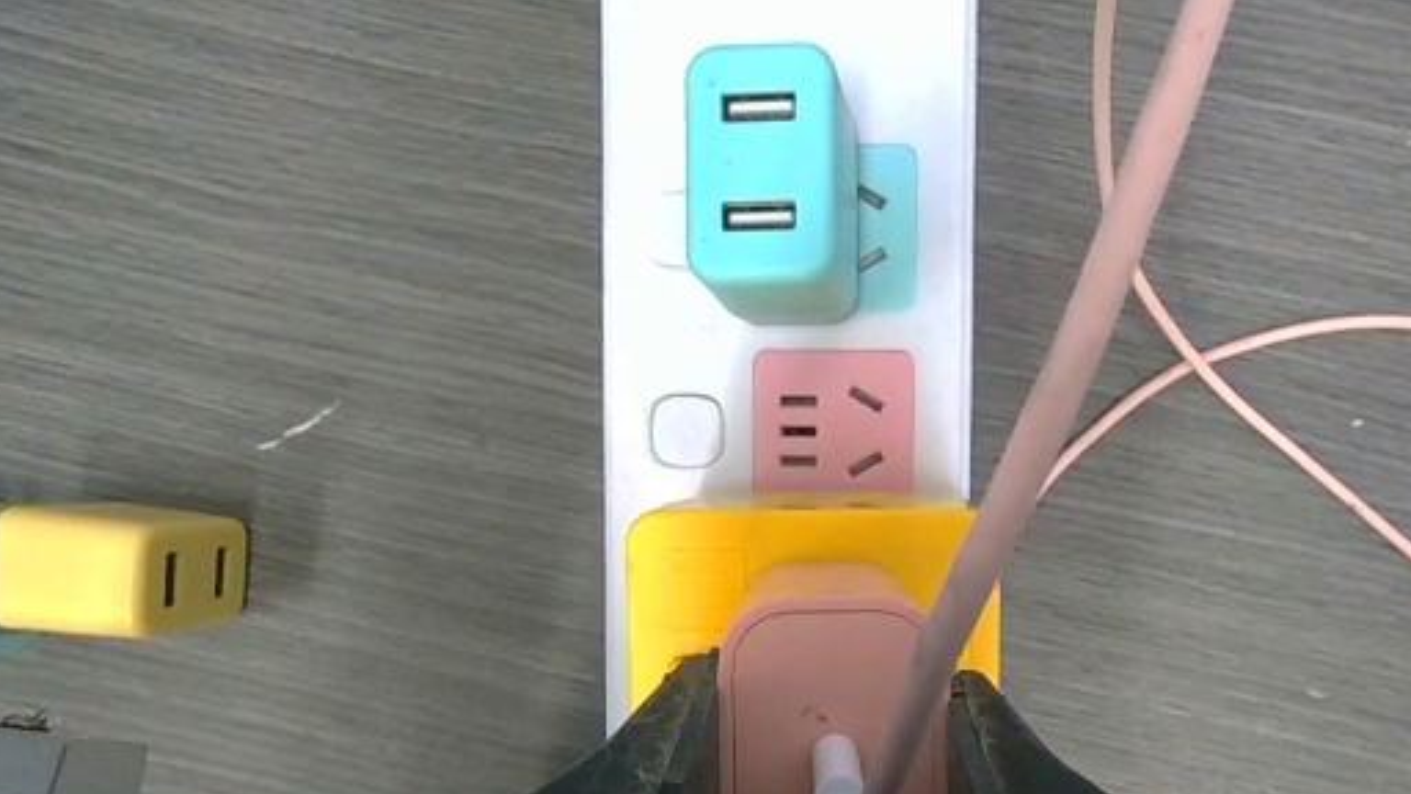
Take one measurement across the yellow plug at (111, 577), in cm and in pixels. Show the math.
Physical size ≈ 2.8 cm
Edges: (111, 636), (113, 506)
Apparent size = √((113 - 111)² + (636 - 506)²) = 130 px
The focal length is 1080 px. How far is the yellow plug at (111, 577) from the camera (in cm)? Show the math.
Depth = focal length × physical size / apparent size = 1080 × 2.8 / 130 = 23.3 cm
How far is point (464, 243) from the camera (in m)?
0.26
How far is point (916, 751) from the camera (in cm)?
12.3
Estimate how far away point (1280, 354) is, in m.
0.25
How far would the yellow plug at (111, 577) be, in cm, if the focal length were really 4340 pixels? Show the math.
Depth = focal length × physical size / apparent size = 4340 × 2.8 / 130 = 93.5 cm
